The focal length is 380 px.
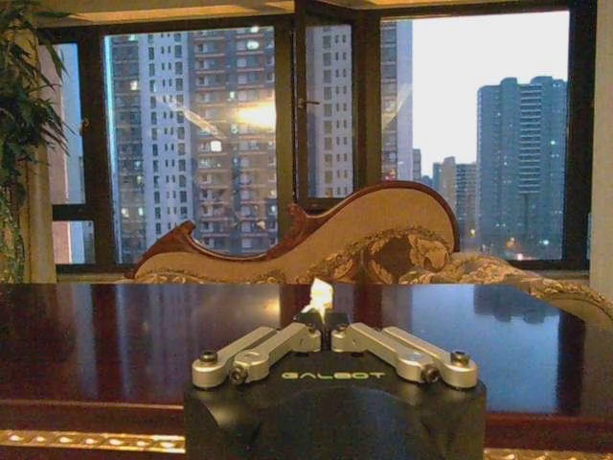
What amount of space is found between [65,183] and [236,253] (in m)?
1.35

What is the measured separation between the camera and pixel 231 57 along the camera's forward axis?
2.57 metres

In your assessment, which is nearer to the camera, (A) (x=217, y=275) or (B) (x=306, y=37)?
(A) (x=217, y=275)

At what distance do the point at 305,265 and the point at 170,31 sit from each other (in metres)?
1.95

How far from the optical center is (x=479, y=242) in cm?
254.7

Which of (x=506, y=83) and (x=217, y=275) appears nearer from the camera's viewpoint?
(x=217, y=275)

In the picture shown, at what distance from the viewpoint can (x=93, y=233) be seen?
2.73 meters

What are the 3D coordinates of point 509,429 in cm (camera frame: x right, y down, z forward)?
(14.2, 13.7, 25.6)

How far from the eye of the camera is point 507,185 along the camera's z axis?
2.50m

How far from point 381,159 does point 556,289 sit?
67.65 inches

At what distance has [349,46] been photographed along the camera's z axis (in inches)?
96.61

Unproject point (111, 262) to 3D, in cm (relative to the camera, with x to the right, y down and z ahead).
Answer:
(-140.2, 22.3, 273.4)

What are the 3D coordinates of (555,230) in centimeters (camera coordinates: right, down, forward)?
(170.2, -0.8, 250.9)

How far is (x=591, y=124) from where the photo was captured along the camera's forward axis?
2.39 metres

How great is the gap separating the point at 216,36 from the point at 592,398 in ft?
9.27

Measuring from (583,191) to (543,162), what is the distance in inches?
12.22

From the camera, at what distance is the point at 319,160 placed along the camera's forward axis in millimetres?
2514

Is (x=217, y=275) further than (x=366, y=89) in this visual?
No

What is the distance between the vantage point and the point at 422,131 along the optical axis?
250.2 centimetres

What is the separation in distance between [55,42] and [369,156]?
2315 mm

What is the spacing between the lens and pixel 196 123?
2.62 metres
